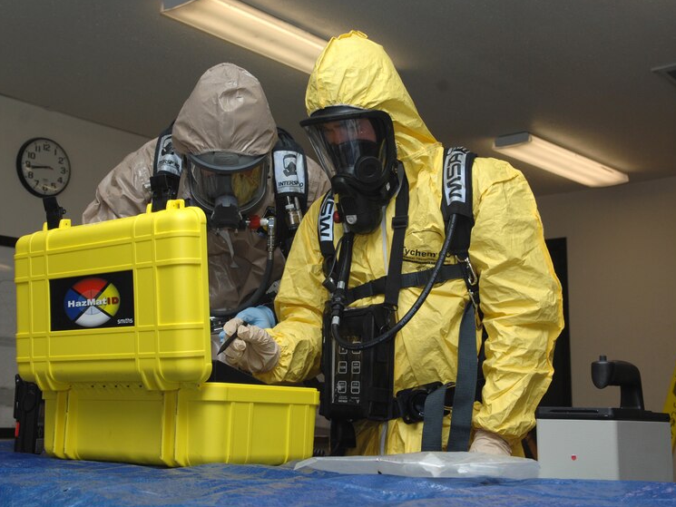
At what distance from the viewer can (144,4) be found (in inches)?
156

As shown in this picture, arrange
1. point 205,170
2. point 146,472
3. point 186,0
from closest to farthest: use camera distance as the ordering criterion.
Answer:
point 146,472, point 205,170, point 186,0

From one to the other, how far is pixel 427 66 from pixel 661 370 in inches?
128

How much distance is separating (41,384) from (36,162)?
3.80m

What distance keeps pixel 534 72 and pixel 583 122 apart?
3.07 ft

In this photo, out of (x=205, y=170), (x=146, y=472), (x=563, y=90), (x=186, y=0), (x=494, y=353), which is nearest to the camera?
(x=146, y=472)

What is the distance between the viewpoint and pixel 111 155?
19.1ft

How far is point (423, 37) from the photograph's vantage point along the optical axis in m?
4.18

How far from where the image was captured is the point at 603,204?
23.1 ft

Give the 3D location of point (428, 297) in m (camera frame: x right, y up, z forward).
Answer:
(0.20, -0.10, 2.02)

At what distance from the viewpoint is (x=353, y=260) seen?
2.13 metres

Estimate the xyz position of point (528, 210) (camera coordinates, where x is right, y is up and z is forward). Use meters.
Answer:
(0.43, 0.10, 2.05)

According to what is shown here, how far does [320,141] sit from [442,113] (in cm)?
333

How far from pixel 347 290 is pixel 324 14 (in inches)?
85.2

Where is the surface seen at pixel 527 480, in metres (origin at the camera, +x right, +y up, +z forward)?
(0.30, -0.36, 1.45)

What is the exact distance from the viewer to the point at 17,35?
4.32 meters

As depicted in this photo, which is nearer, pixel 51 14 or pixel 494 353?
pixel 494 353

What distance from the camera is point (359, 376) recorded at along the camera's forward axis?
1.99 metres

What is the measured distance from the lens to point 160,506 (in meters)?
1.21

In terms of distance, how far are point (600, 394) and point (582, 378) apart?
188 mm

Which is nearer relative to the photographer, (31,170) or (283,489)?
(283,489)

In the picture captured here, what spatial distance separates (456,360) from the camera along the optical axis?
2015 mm

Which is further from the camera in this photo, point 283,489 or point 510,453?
point 510,453
